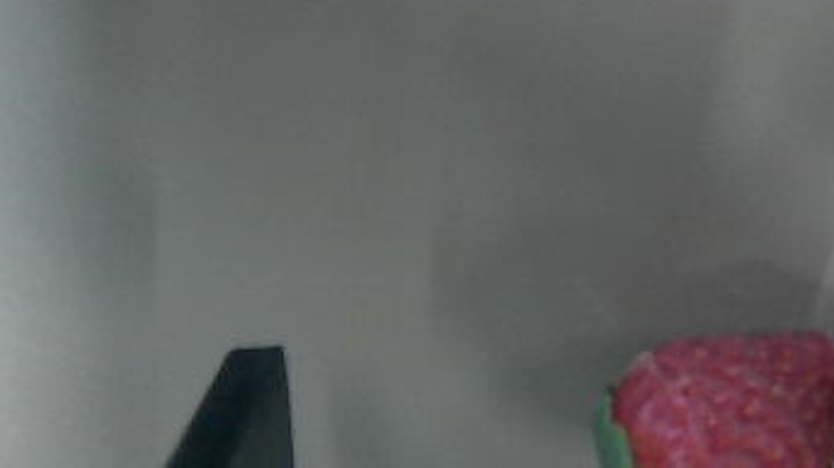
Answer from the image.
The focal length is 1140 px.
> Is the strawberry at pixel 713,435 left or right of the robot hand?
Right
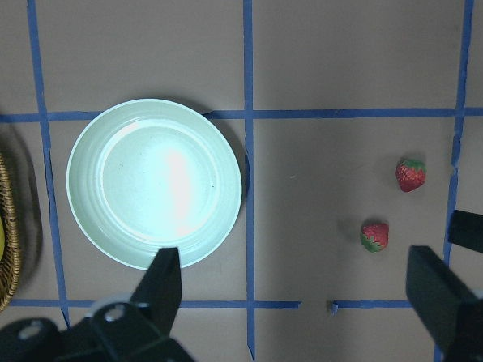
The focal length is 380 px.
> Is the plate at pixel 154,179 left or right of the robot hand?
Left
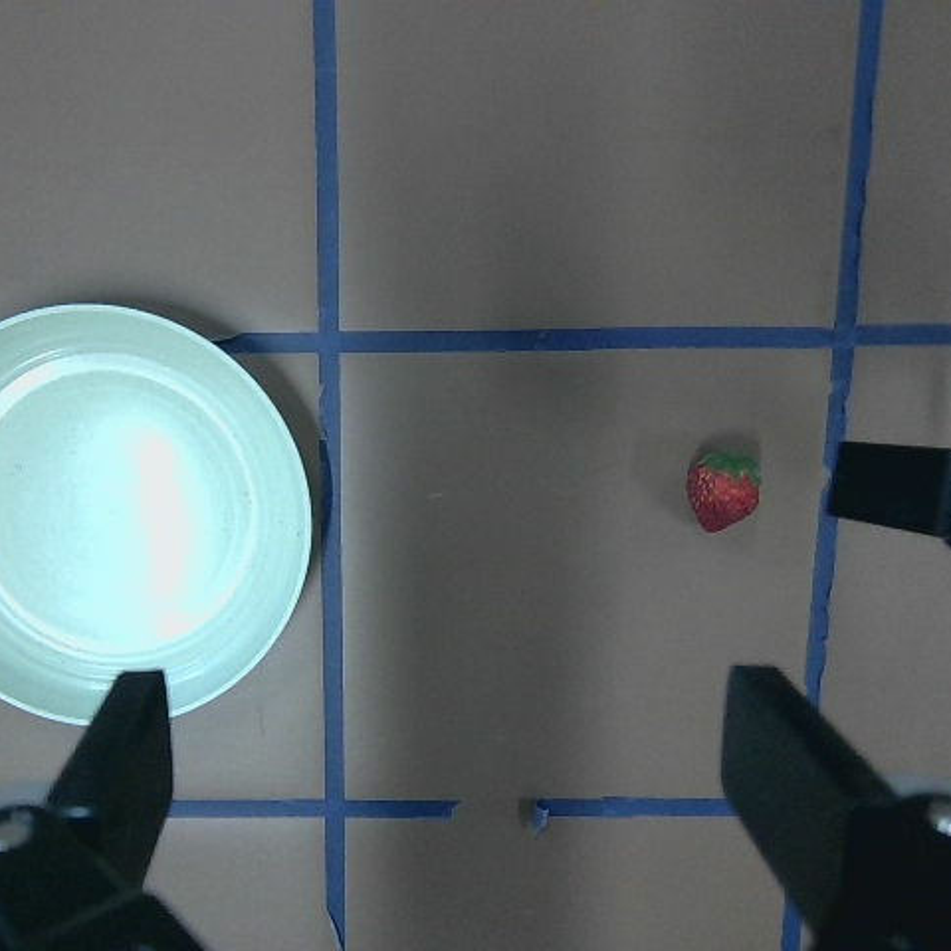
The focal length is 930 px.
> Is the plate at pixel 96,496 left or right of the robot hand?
Left
